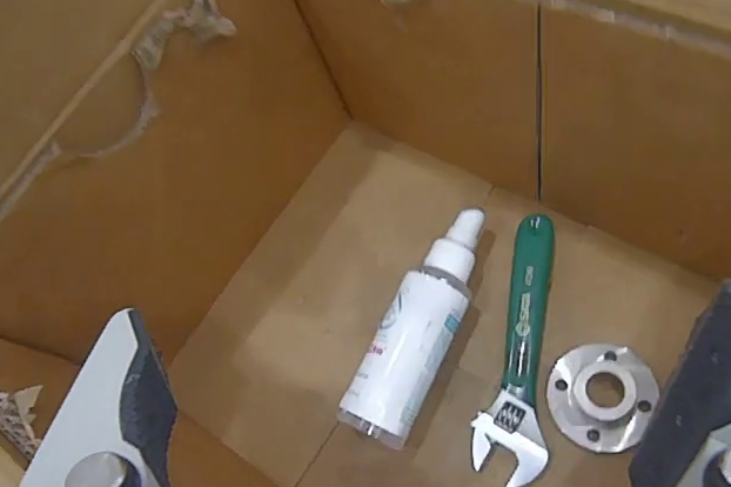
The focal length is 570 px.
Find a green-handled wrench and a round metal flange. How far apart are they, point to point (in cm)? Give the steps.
Green-handled wrench: pixel (517, 362), depth ≈ 30.2 cm
Round metal flange: pixel (602, 394), depth ≈ 29.0 cm
Offset in the image plane ≈ 4.5 cm
Depth offset = 30.2 - 29.0 = 1.2 cm
Total distance = sqrt(offset in the image plane^2 + depth offset^2) = sqrt(4.5^2 + 1.2^2) = 4.7 cm
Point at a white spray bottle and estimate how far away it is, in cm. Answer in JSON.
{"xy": [410, 353], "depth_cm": 28.7}
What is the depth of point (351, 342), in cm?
33.3
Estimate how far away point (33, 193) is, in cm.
23.2
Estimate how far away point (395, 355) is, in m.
0.286
